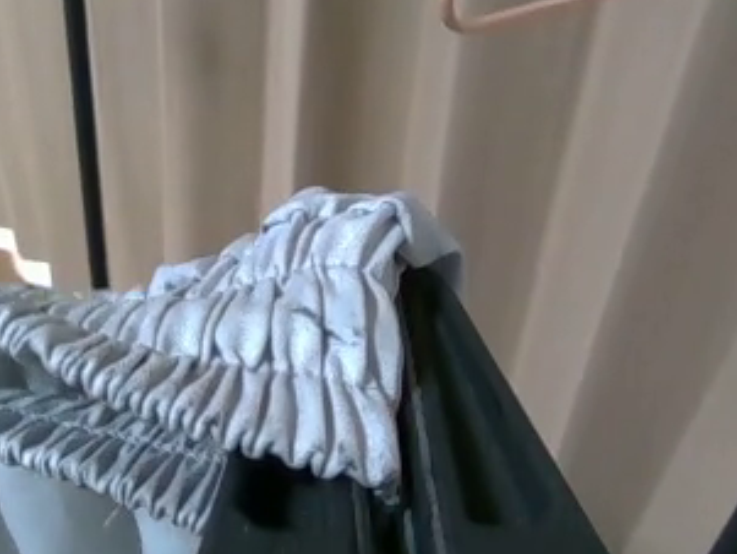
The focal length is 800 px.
i need the depth for pixel 324,177
[a] 176.0 centimeters
[b] 86.9 centimeters
[c] 42.9 centimeters
[d] 356.3 centimeters
Answer: [b] 86.9 centimeters
Is pixel 728,207 less than 30 centimeters from the camera?
[a] No
[b] Yes
Answer: [a] No
please estimate depth for pixel 280,118
[a] 165.7 centimeters
[b] 87.4 centimeters
[c] 46.1 centimeters
Answer: [b] 87.4 centimeters
Pixel 153,82 or pixel 544,307: which one is farther away from the camera?
[a] pixel 544,307
[b] pixel 153,82
Answer: [b] pixel 153,82
Estimate the camera's range to pixel 47,150.
[a] 64.8 centimeters
[b] 117.3 centimeters
[c] 35.8 centimeters
Answer: [b] 117.3 centimeters
